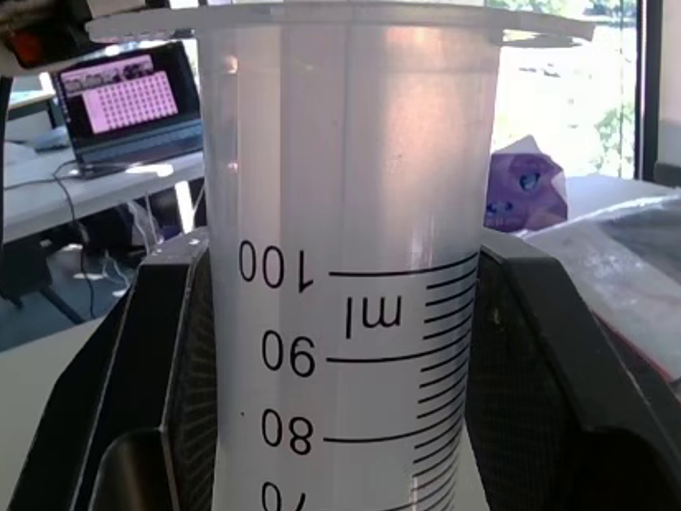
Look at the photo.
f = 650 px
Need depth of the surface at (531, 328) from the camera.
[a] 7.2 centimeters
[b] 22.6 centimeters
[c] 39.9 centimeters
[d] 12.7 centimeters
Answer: [a] 7.2 centimeters
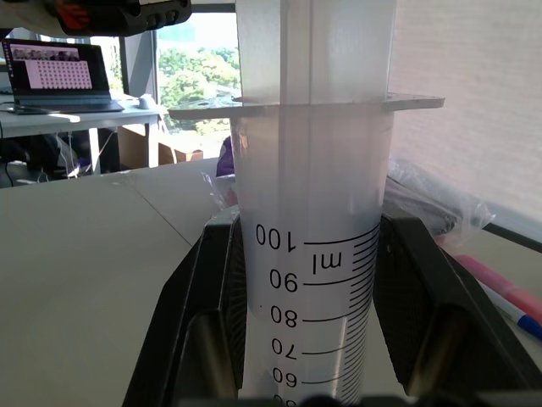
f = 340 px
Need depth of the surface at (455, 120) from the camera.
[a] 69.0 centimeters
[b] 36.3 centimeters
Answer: [a] 69.0 centimeters
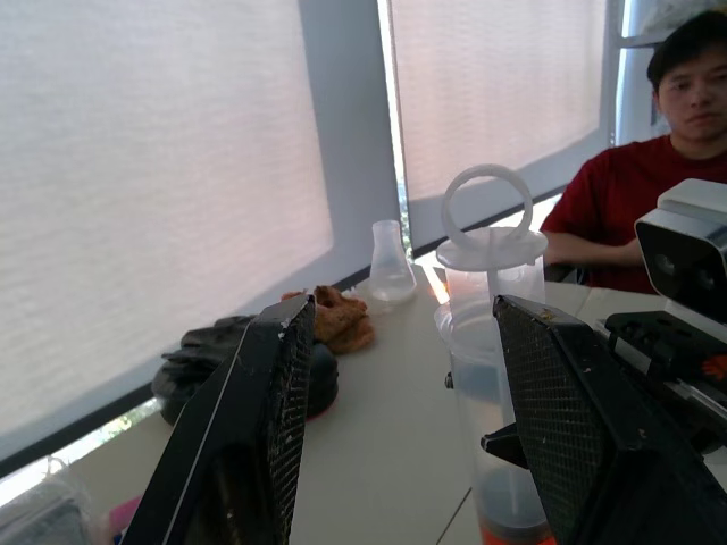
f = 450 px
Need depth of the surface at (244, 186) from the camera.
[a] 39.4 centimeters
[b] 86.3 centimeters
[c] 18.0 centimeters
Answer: [b] 86.3 centimeters
